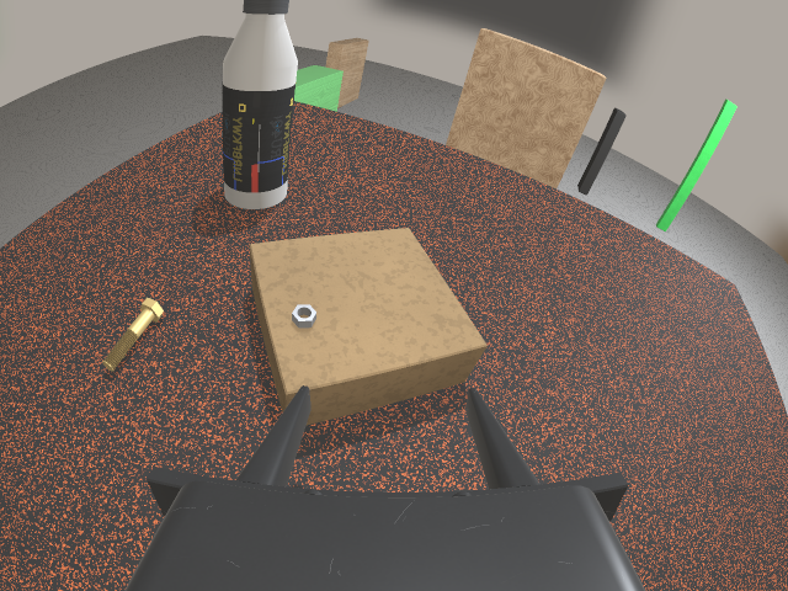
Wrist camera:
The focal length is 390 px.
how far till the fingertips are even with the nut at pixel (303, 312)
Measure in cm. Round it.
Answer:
In the gripper's forward direction, the gap from the tips to the nut at pixel (303, 312) measures 4 cm.
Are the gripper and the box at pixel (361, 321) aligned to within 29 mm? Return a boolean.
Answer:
True
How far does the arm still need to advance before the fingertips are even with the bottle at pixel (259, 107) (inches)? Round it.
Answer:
Looking down the gripper's axis, the fingertips are behind the bottle at pixel (259, 107) by 5 in.
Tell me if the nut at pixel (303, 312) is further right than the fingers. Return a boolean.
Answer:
False
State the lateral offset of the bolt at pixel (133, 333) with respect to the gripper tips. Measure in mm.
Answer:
Measured sideways from the fingers, the position of the bolt at pixel (133, 333) is 135 mm left.
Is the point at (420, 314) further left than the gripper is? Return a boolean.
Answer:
False
